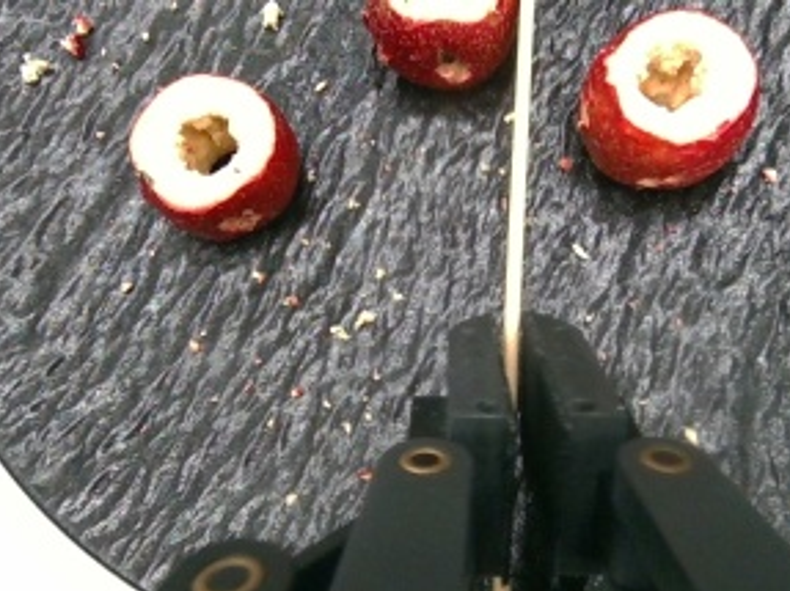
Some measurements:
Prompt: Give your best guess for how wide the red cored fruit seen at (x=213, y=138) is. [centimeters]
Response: About 3.0 centimeters.

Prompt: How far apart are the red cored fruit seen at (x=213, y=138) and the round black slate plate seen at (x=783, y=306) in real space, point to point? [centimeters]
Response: About 11.2 centimeters.

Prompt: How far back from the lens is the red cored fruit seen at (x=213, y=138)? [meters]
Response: About 0.115 meters.

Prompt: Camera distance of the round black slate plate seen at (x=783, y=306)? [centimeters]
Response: About 11.0 centimeters.

